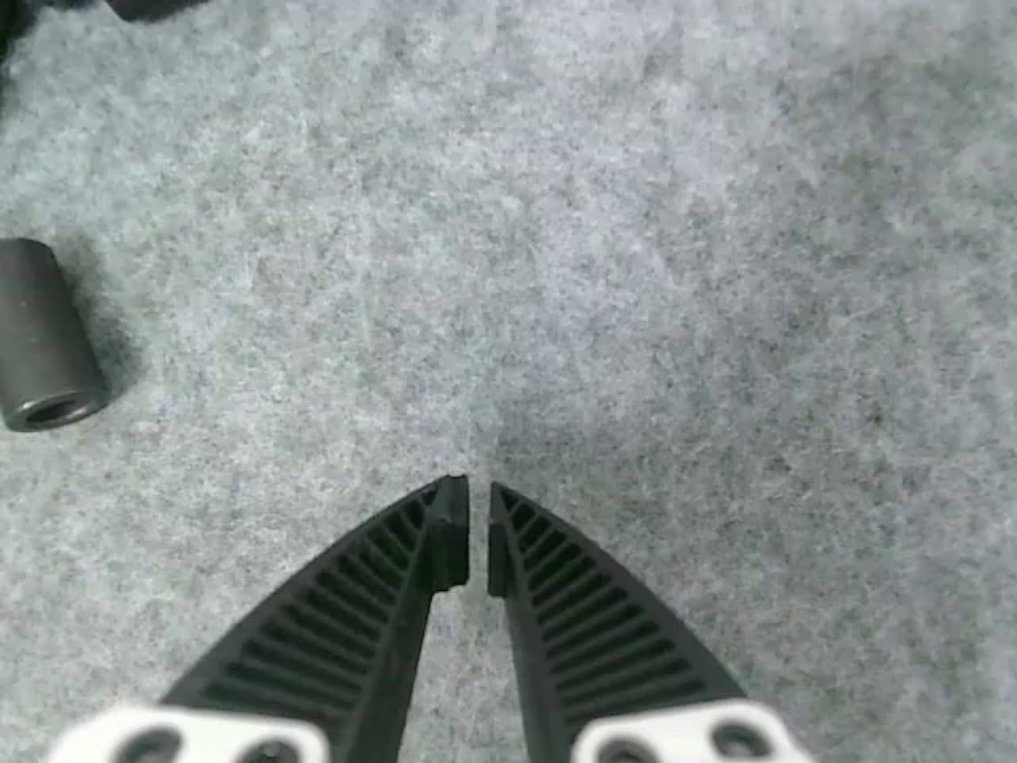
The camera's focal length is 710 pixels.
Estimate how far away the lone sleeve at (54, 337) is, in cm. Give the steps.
Physical size: about 3.5 cm
Opposite edges: (54, 255), (54, 428)
Size in the image = 428 - 255 = 173 px
Distance = focal length * physical size / size in the image = 710 * 3.5 / 173 = 14.4 cm
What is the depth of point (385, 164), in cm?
14.6
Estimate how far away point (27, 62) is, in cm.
15.2
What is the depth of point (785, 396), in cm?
13.7
